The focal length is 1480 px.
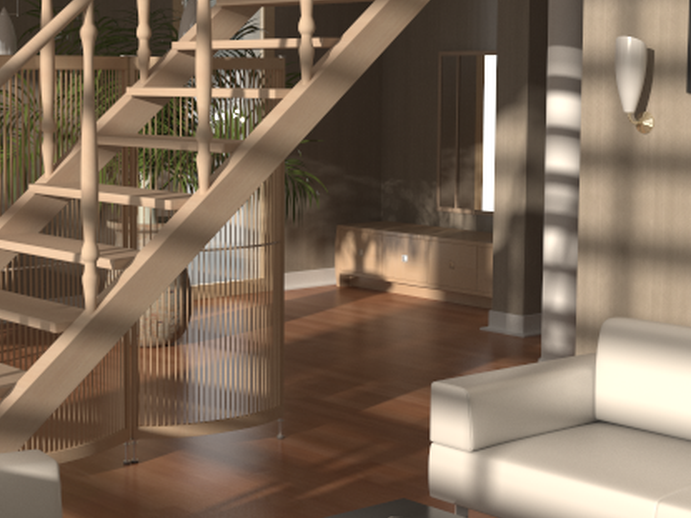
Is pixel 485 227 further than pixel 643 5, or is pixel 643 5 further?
pixel 485 227

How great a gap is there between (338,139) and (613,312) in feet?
18.2

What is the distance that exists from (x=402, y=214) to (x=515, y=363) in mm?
3251

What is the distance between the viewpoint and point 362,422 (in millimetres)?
6752

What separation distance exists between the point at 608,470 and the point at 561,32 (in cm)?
337

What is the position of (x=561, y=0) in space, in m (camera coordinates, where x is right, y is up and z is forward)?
(1.06, 1.27, 7.36)

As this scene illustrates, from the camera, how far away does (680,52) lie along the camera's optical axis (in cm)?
539

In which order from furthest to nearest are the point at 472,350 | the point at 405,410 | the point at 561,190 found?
the point at 472,350 > the point at 561,190 > the point at 405,410

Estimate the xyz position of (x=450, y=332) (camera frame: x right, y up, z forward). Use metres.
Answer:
(0.63, -0.45, 9.12)

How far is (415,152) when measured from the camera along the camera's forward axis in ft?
36.4

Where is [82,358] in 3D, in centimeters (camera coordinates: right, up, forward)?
(-77, -29, 430)

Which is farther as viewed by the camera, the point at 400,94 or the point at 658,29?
the point at 400,94

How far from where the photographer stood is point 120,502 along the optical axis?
5434mm

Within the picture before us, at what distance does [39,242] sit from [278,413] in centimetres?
181

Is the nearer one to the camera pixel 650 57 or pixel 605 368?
pixel 605 368

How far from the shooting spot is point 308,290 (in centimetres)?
1077

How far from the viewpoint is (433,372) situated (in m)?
7.90

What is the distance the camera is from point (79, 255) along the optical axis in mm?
4570

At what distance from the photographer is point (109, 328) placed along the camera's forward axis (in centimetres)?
435

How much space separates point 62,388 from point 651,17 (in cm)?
260

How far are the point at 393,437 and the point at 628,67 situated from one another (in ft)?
6.57

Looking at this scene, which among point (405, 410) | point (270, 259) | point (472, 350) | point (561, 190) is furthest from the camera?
point (472, 350)

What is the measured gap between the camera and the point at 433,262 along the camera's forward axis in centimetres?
1024
